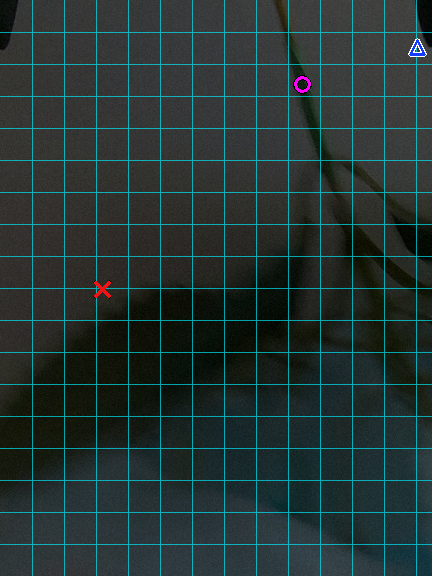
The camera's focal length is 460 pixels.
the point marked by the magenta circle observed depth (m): 0.135
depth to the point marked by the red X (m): 0.128
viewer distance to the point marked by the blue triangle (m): 0.137
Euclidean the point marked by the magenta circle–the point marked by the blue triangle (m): 0.040
